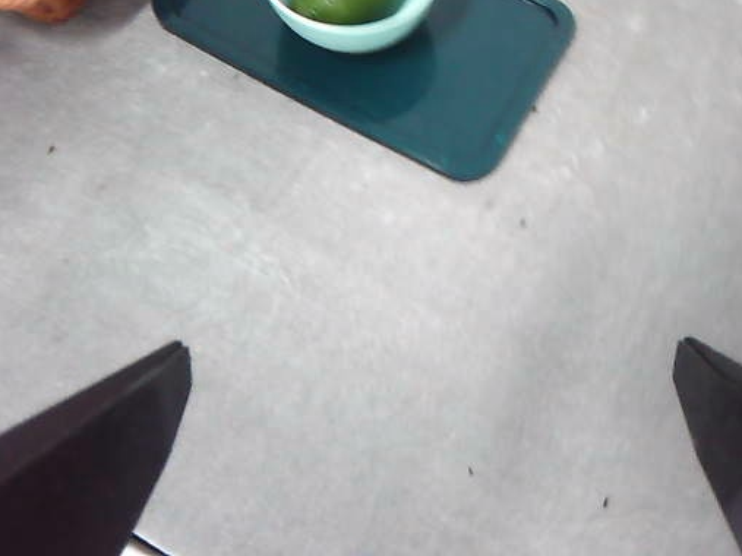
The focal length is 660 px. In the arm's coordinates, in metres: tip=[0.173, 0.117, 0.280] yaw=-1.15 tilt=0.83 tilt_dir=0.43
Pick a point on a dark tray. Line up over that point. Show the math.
Dark tray: at (493, 73)
Spot straight below the gripper: (432, 471)
Gap right in the image ~ 0.041 m
Gap up in the image ~ 0.255 m
Image right, in the arm's axes = (cos(yaw), sin(yaw)) = (cos(-1.15), sin(-1.15)) = (0.408, -0.913)
Image up, in the arm's axes = (-sin(yaw), cos(yaw)) = (0.913, 0.408)
Move = gap right * image right + gap up * image up = 0.041 * (0.408, -0.913) + 0.255 * (0.913, 0.408) = (0.250, 0.067) m
Goal = tip + move = (0.173, 0.117) + (0.250, 0.067) = (0.423, 0.184) m
Distance to move = sqrt(0.250**2 + 0.067**2) = 0.259 m
Lined up already (within 0.02 m)? 0.259 >= 0.02, so no
